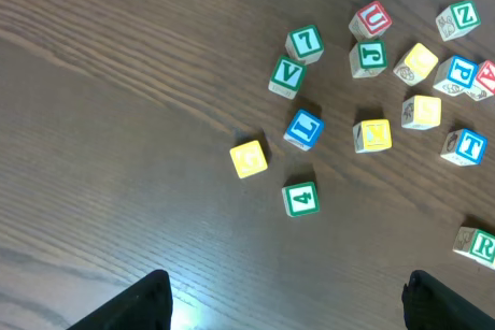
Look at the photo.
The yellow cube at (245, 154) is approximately 0.03 metres in width.
